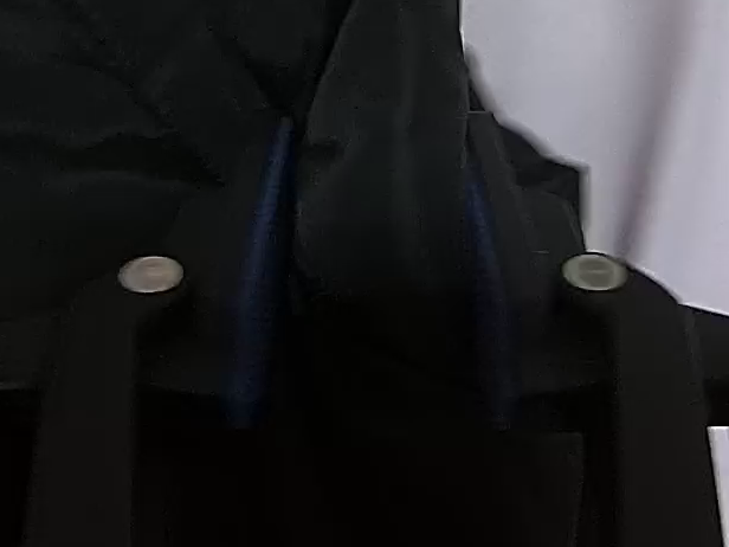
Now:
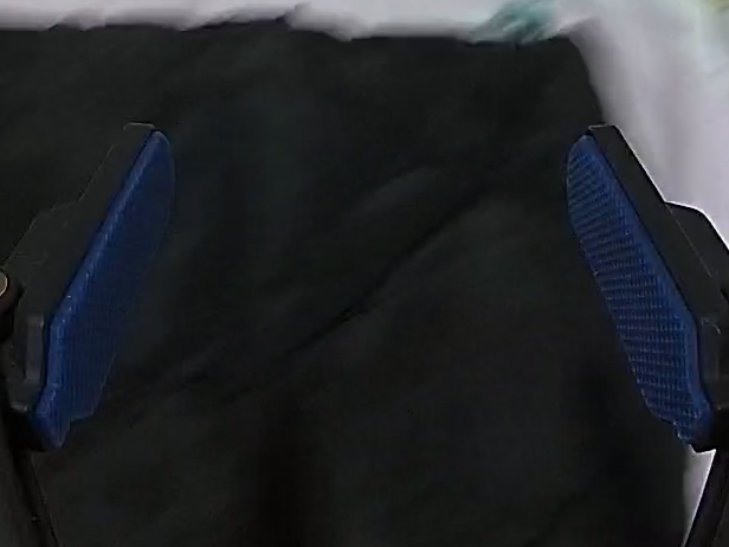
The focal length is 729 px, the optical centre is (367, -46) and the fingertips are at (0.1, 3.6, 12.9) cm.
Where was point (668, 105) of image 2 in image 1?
out of view
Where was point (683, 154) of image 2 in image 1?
[681, 64]
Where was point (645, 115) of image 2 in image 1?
out of view
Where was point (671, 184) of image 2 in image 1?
[637, 110]
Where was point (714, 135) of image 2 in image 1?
out of view
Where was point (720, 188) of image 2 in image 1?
[723, 136]
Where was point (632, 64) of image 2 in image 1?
out of view
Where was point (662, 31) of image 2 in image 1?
out of view
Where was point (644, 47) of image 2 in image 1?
out of view
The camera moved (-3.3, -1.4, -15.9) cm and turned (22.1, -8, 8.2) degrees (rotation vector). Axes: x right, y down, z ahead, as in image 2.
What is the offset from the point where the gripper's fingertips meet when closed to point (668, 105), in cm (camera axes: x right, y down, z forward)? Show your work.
Same point in image 1: out of view, so can't triangulate
Estimated depth ≈ 32.1 cm
Right of the camera ≈ 14.3 cm
Down from the camera ≈ 7.2 cm
From the fingertips = (right, down, depth) − fingertips = (14.3, 7.2, 32.1) − (0.1, 3.6, 12.9) = (14.2, 3.6, 19.2) cm
Between the fingers? no
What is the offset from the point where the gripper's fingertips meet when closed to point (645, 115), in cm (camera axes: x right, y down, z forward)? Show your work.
Same point in image 1: out of view, so can't triangulate
Estimated depth ≈ 32.4 cm
Right of the camera ≈ 13.3 cm
Down from the camera ≈ 7.7 cm
From the fingertips = (right, down, depth) − fingertips = (13.3, 7.7, 32.4) − (0.1, 3.6, 12.9) = (13.2, 4.1, 19.5) cm
Between the fingers? no
